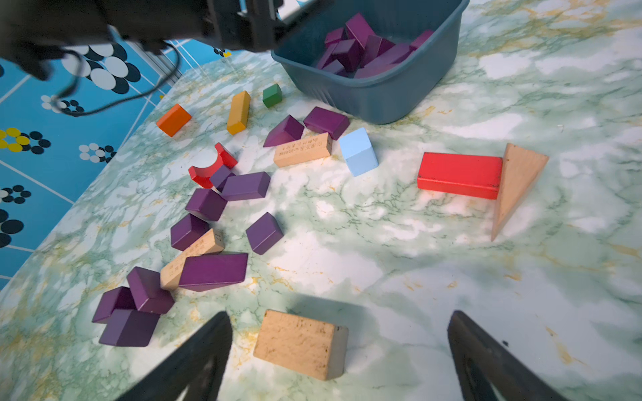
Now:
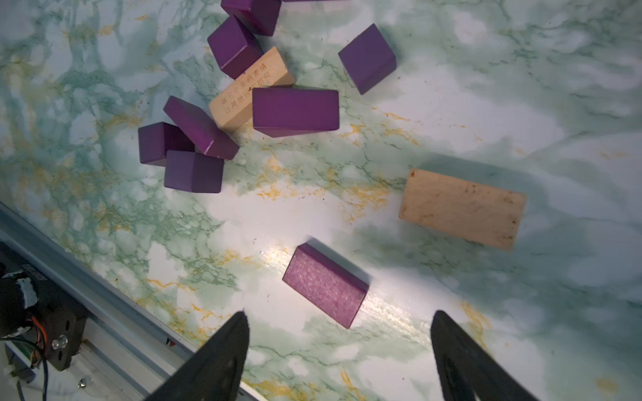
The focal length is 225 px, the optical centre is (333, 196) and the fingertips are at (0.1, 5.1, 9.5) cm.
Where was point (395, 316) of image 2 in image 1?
out of view
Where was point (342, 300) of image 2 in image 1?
out of view
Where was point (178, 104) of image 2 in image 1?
[137, 272]
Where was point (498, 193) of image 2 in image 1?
[317, 325]
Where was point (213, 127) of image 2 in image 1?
[157, 287]
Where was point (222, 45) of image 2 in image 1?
[177, 231]
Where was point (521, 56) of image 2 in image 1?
[352, 223]
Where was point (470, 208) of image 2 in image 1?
[299, 341]
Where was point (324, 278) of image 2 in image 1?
out of view
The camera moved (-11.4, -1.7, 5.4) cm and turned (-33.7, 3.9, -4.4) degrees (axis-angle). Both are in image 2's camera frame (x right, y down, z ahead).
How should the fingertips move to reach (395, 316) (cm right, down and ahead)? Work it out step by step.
In image 1: out of view, so can't triangulate
Estimated depth ≈ 16.1 cm
Right of the camera ≈ 4.4 cm
Down from the camera ≈ 8.1 cm
From the fingertips = (right, down, depth) − fingertips = (4.4, 8.1, 16.1) − (0.1, 5.1, 9.5) = (4.3, 3.0, 6.6) cm
Would the fingertips close on that exact spot? no
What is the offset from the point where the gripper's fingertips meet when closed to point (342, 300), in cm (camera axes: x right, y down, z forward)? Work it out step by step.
In image 1: out of view, so can't triangulate
Estimated depth ≈ 15.7 cm
Right of the camera ≈ 0.6 cm
Down from the camera ≈ 6.8 cm
From the fingertips = (right, down, depth) − fingertips = (0.6, 6.8, 15.7) − (0.1, 5.1, 9.5) = (0.5, 1.7, 6.2) cm
Would the fingertips close on that exact spot? no
